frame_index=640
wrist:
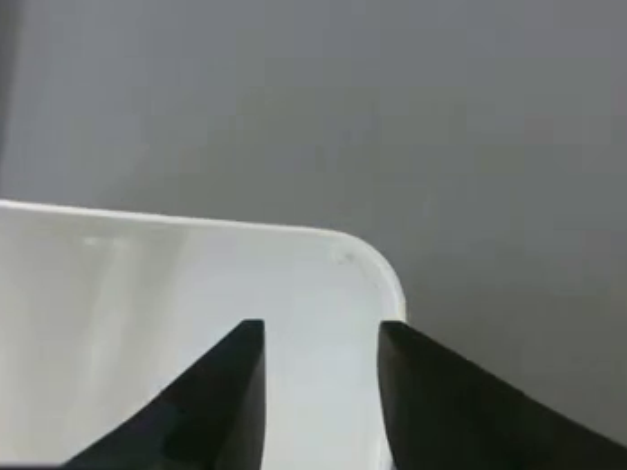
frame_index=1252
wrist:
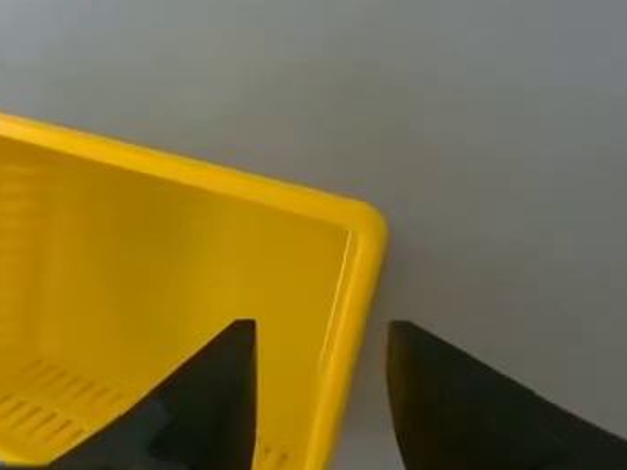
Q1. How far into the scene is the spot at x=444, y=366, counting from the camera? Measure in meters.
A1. It's about 0.086 metres away.

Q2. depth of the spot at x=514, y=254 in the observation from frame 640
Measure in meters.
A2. Estimated at 0.267 metres.

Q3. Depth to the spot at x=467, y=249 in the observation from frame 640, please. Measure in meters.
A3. Estimated at 0.271 metres.

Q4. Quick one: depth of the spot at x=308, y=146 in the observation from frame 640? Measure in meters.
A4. Estimated at 0.284 metres.

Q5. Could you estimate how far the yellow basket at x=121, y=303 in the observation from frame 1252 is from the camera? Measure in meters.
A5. Maybe 0.258 metres.

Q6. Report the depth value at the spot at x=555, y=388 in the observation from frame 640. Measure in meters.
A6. The spot at x=555, y=388 in the observation from frame 640 sits about 0.263 metres away.

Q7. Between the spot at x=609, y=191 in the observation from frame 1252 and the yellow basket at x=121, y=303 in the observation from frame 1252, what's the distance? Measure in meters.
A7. About 0.201 metres, straight-line.

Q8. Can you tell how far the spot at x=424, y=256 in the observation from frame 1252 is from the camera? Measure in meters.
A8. I'd estimate 0.228 metres.

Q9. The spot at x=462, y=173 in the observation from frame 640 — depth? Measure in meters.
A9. I'd say 0.272 metres.

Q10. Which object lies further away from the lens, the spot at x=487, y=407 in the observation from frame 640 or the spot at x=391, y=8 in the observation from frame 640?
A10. Looks like the spot at x=391, y=8 in the observation from frame 640.

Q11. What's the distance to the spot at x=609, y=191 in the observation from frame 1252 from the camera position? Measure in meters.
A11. 0.210 metres.

